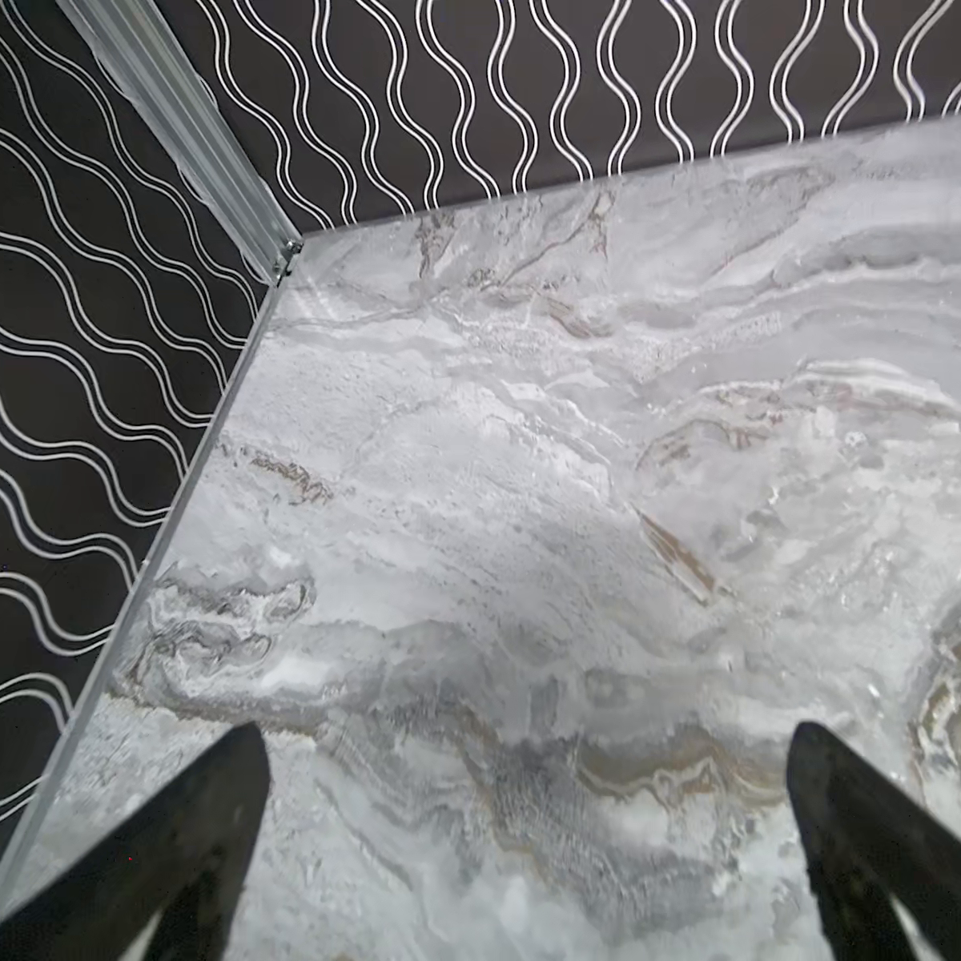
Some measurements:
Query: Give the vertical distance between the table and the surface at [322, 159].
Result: 0.040 metres.
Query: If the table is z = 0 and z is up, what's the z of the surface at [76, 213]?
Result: 0.103 metres.
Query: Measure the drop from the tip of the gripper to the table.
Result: 0.130 metres.
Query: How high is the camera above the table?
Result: 0.234 metres.
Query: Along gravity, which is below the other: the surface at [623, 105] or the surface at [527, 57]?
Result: The surface at [623, 105].
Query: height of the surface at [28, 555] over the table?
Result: 0.024 metres.
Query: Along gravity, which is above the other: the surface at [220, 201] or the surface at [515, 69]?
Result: The surface at [515, 69].
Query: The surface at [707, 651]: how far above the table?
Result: 0.000 metres.
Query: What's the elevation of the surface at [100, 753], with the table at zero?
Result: 0.000 metres.
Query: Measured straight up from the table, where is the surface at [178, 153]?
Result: 0.081 metres.
